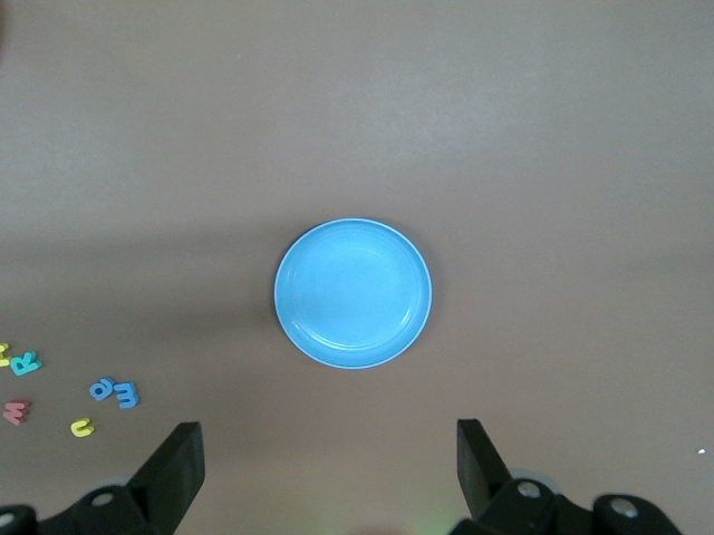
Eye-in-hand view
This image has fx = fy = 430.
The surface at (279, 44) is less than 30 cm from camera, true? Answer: Nope
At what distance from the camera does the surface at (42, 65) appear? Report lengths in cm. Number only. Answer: 50.1
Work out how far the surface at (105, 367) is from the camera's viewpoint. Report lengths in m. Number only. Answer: 0.591
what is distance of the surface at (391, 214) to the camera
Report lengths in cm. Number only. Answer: 54.7
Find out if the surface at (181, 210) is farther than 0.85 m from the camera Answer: Nope
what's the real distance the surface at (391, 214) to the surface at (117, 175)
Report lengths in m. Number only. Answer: 0.343
